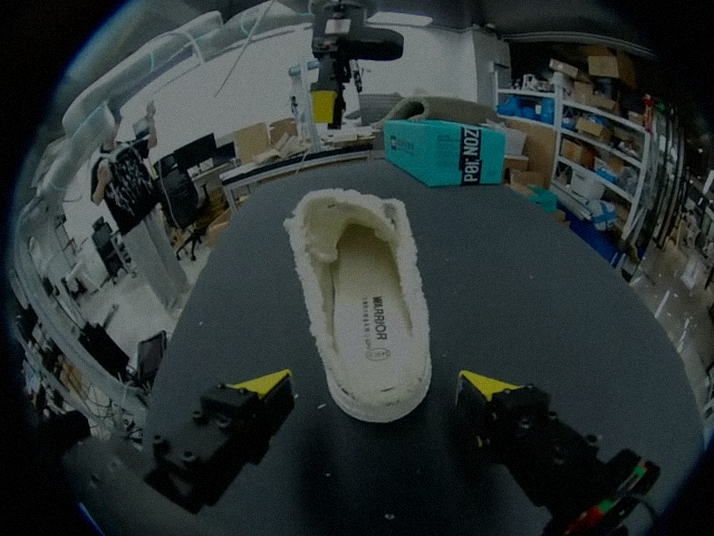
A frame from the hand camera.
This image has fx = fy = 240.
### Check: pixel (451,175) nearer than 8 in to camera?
No

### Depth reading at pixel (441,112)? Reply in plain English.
About 57.0 in.

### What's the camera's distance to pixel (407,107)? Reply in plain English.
It's roughly 59.9 in from the lens.

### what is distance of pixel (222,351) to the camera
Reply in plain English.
It's roughly 7.8 in from the lens.

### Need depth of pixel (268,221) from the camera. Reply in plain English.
Depth: 16.7 in.

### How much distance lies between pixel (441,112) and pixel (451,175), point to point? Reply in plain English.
That's roughly 60.9 in.

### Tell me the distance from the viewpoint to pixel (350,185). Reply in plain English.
Roughly 21.0 in from the viewpoint.

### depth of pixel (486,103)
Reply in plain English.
Maybe 98.7 in.

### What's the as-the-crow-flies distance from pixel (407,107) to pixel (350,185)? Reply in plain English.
roughly 63.7 in

